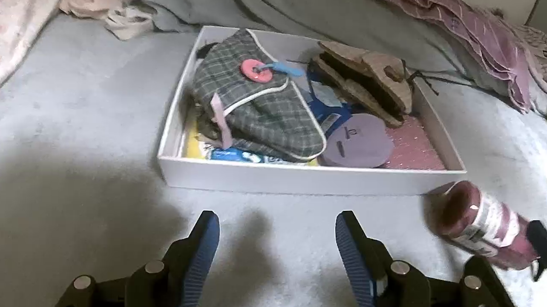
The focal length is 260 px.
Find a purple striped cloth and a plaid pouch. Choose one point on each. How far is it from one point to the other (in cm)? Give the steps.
Purple striped cloth: at (482, 44), depth ≈ 34.6 cm
Plaid pouch: at (269, 119), depth ≈ 18.2 cm
Difference in the image plane ≈ 42.8 cm
Depth difference = 34.6 − 18.2 = 16.4 cm
Straight-line distance = √(difference in the image plane² + depth difference²) = √(42.8² + 16.4²) = 45.8 cm
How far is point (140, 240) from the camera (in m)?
0.154
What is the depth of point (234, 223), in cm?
17.8
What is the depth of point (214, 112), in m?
0.167
